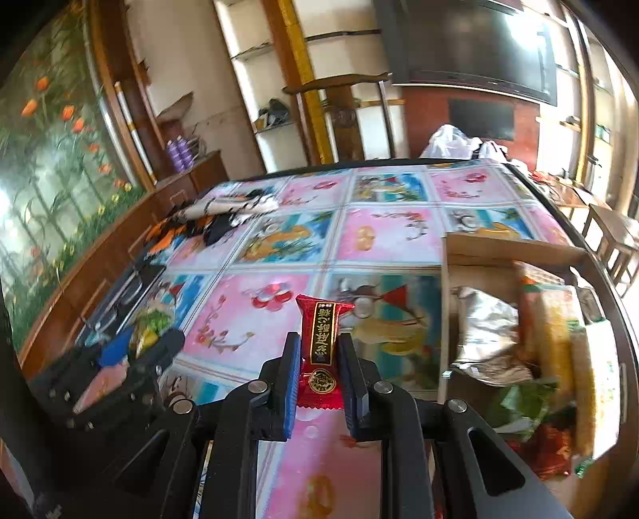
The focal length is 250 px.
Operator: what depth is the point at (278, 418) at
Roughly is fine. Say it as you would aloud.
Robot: Seven centimetres.
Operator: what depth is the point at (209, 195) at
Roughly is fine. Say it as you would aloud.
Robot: Fifty-six centimetres.
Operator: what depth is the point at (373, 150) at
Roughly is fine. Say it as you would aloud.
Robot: One hundred thirty-six centimetres.
